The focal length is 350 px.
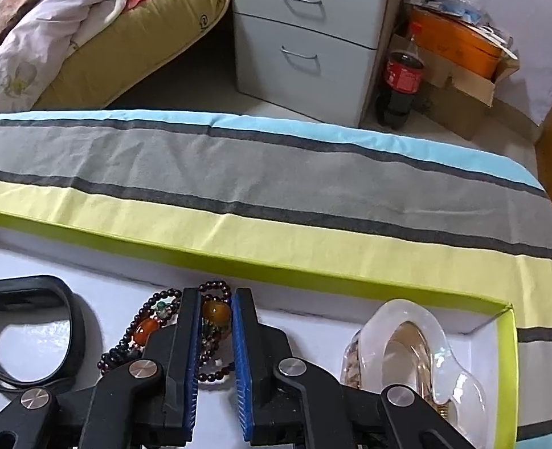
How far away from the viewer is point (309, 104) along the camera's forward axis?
92.7 cm

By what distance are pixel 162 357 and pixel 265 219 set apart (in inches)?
3.94

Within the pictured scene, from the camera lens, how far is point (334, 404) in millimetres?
69

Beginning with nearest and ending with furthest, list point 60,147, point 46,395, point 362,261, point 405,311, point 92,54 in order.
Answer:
point 46,395
point 405,311
point 362,261
point 60,147
point 92,54

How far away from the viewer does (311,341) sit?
140mm

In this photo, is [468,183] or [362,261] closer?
[362,261]

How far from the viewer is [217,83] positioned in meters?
1.01

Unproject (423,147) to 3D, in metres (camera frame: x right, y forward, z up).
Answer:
(0.097, 0.210, 0.048)

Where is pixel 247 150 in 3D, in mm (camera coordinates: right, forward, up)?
(-16, 196, 42)

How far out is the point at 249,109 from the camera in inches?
37.73

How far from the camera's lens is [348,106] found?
88.0 centimetres

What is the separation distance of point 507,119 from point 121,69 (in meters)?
1.24

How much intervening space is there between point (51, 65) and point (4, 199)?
0.42m

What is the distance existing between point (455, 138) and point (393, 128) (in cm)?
21.9

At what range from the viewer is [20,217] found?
12.4 centimetres

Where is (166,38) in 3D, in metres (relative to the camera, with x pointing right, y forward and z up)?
(-0.227, 0.669, 0.411)

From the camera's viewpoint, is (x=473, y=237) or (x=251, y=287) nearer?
(x=251, y=287)

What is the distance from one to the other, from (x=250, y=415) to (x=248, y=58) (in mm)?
960

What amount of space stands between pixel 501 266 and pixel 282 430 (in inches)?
6.32

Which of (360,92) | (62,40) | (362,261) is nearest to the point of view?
(362,261)

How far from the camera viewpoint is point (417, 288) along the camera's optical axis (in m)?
0.12

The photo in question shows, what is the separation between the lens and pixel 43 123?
20.1cm
